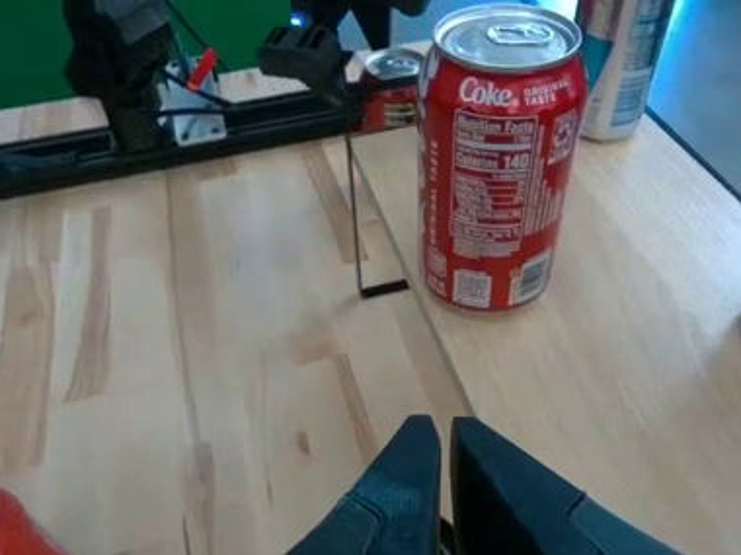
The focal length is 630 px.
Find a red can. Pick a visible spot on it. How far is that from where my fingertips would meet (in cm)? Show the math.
Where the fingertips would meet: at (457, 448), depth ≈ 10.9 cm
Red can: at (502, 82), depth ≈ 22.0 cm
Ahead = object depth - fingertip depth = 22.0 - 10.9 = 11.1 cm
Right of the fingertips ≈ 2.7 cm
Down from the fingertips ≈ -10.9 cm
Total distance = √(ahead² + right² + down²) = √(11.1² + 2.7² + (-10.9)²) = 15.8 cm
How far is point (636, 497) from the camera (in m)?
0.244
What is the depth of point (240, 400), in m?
0.461
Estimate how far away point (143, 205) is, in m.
0.620
